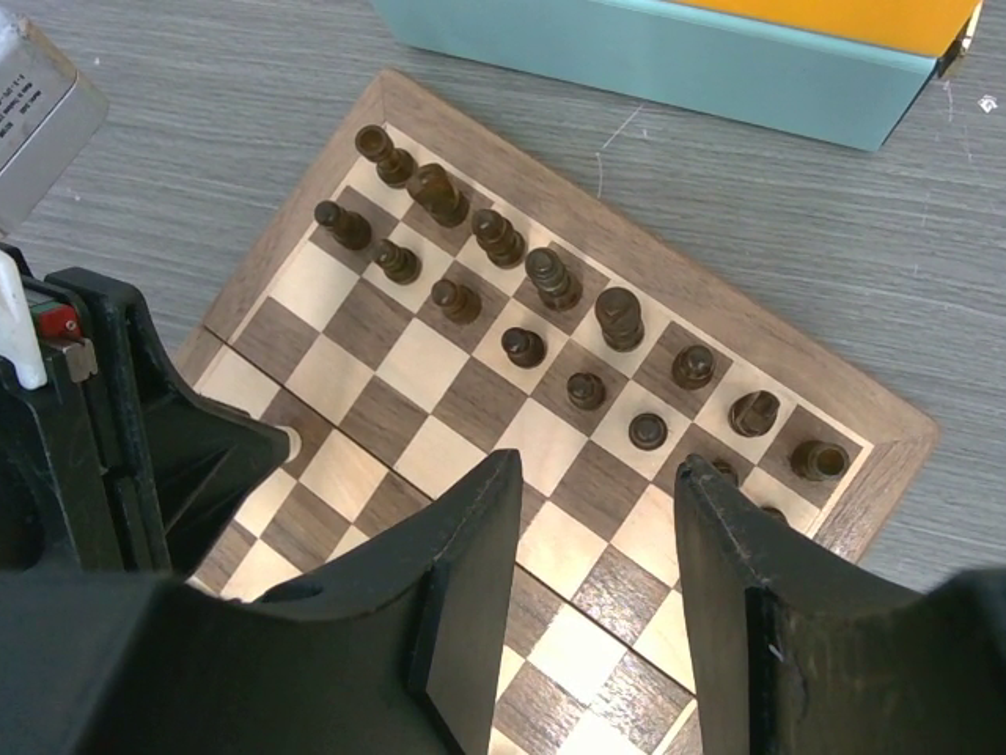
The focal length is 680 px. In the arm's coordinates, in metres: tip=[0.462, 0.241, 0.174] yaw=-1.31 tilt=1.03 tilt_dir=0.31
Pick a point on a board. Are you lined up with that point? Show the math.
Board: at (324, 346)
Where the gripper would land if lowered straight down: (628, 480)
Offset right in the image ≈ -0.132 m
Offset up in the image ≈ 0.058 m
Image right, in the arm's axes = (cos(yaw), sin(yaw)) = (cos(-1.31), sin(-1.31)) = (0.258, -0.966)
Image up, in the arm's axes = (-sin(yaw), cos(yaw)) = (0.966, 0.258)
Move = offset right × image right + offset up × image up = -0.132 × (0.258, -0.966) + 0.058 × (0.966, 0.258) = (0.022, 0.142) m
New position = tip + move = (0.462, 0.241) + (0.022, 0.142) = (0.484, 0.383) m
Length of the move = √(0.022² + 0.142²) = 0.144 m
Lined up (within 0.02 m)? 0.144 ≥ 0.02, so no
